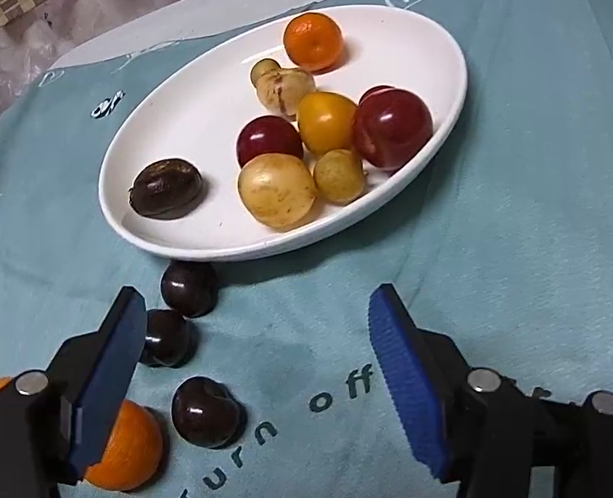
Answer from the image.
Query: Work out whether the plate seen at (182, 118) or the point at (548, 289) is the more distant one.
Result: plate seen at (182, 118)
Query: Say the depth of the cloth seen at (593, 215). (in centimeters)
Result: 16.6
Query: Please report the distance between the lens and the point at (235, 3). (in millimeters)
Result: 526
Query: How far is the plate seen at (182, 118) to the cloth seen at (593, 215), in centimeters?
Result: 30.7
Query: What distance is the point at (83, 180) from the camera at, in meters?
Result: 0.360
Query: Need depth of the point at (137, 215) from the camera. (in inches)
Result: 10.6
